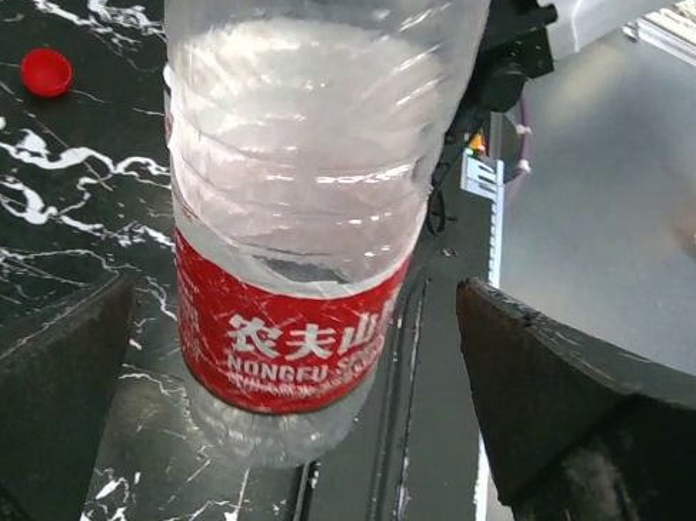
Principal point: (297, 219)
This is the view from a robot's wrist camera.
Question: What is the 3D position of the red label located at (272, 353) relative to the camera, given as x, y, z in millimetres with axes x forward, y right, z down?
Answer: 133, -6, 32

